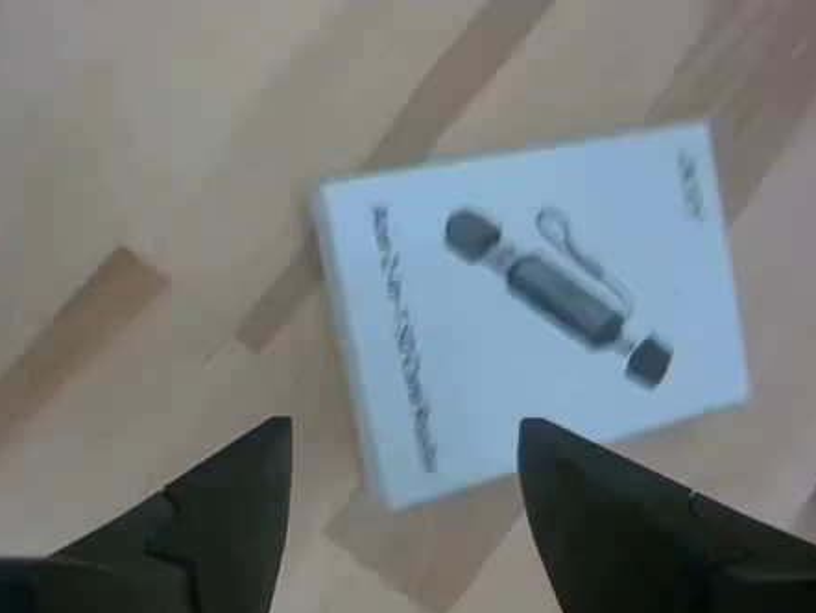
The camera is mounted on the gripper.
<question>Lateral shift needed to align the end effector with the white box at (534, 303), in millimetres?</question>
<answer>right by 37 millimetres</answer>
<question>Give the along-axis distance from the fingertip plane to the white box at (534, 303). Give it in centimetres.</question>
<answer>5.4 centimetres</answer>
